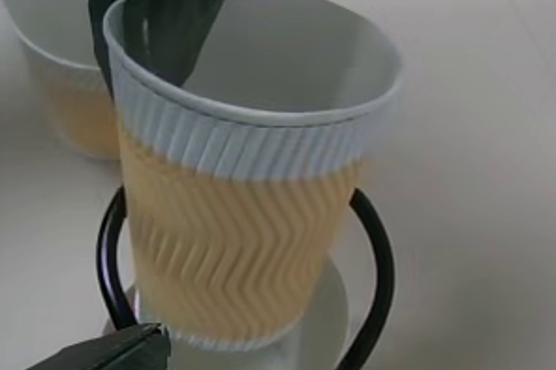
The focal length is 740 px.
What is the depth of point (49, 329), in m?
0.328
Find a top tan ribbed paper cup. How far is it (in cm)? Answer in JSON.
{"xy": [241, 156], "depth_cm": 16.2}
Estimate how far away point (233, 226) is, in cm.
18.1
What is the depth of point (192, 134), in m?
0.160
